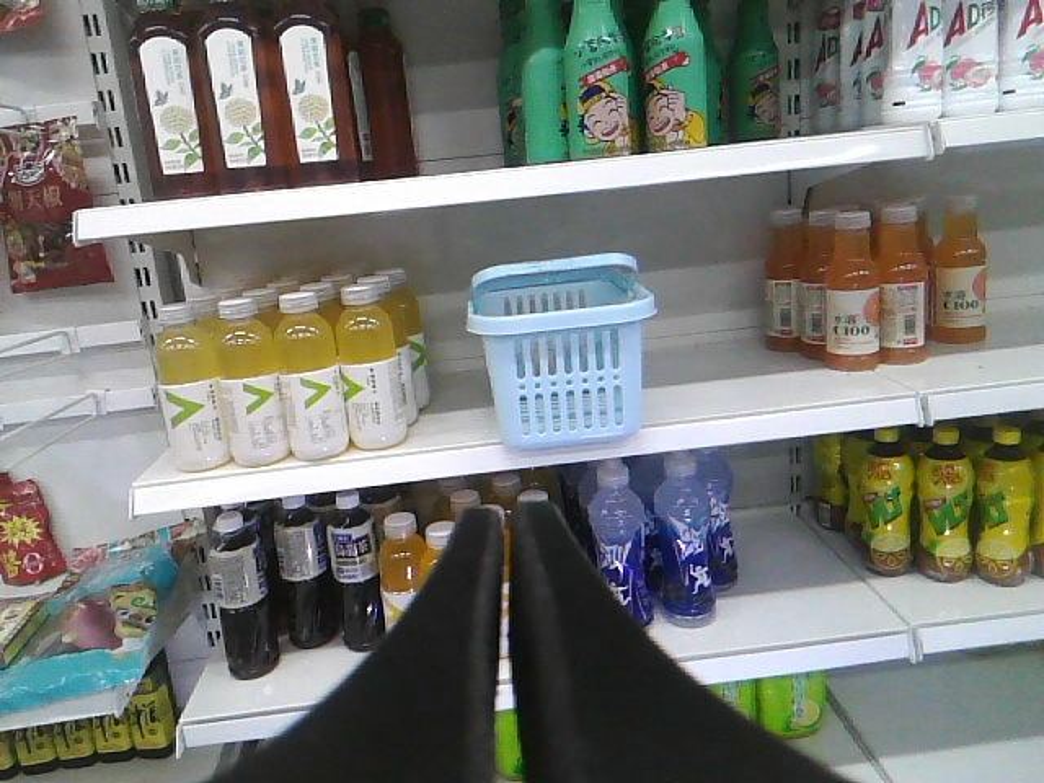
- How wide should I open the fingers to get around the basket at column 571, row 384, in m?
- 0.159 m
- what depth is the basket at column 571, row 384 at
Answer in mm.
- 830 mm
